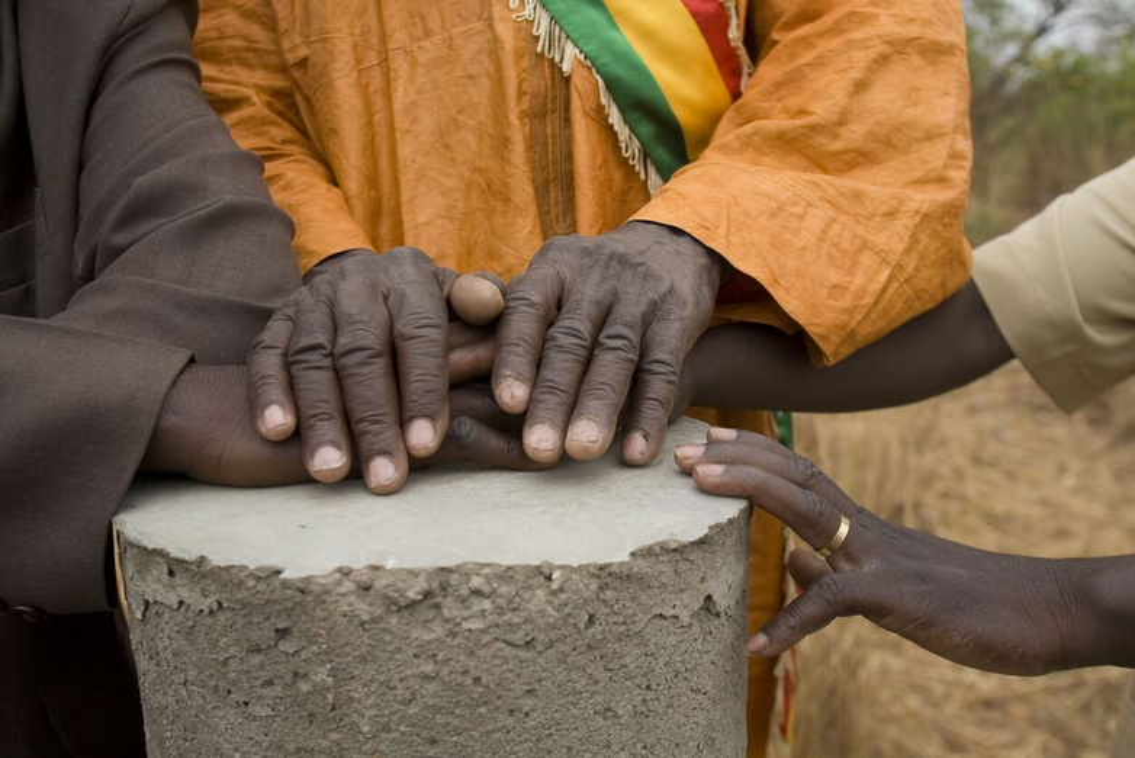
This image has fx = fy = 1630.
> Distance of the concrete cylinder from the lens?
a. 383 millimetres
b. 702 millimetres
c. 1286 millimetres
b
